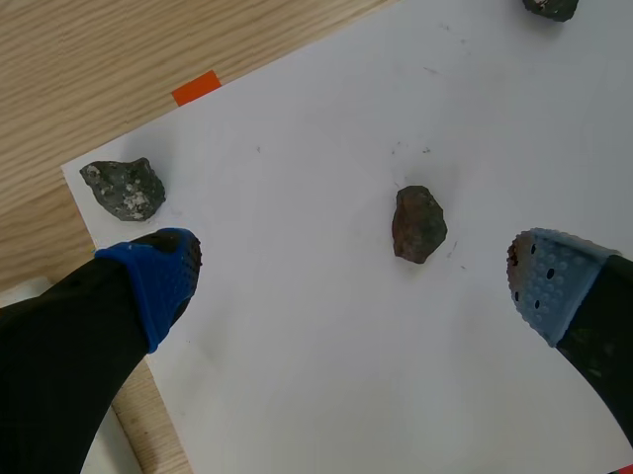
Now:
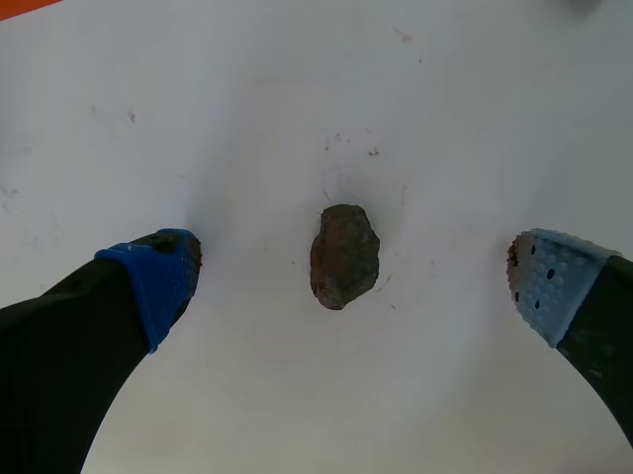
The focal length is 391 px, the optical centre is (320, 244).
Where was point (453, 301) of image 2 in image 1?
hidden
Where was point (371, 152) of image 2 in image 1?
[424, 150]
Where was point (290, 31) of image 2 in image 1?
[358, 82]
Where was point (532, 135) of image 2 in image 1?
[539, 120]
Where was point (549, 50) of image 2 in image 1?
[534, 64]
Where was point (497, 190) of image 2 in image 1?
[523, 162]
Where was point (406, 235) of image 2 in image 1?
[462, 206]
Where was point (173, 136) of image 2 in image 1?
[288, 159]
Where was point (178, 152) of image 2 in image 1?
[291, 169]
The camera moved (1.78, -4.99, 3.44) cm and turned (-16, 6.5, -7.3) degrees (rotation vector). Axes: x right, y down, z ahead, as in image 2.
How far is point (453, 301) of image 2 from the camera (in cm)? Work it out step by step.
In image 1: hidden, so can't triangulate
Estimated depth ~ 12.7 cm
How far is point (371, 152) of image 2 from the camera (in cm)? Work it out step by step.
In image 1: (424, 150)
Lens distortion: small
Without the rotation = (424, 150) rotated by (16, -6.5, 7.3) degrees = (405, 40)
Disparity in y = 40 - 152 = -112 px
Pixels from centre = 40 - 244 = -204 px
Depth = (focal length * move down - pixels from centre * move ahead) / disparity = (391 * (-4.99) - (-204) * 3.44) / (-112) = (-1951.09 - (-701.76)) / (-112) = -1249.33 / (-112) = 11.2 cm
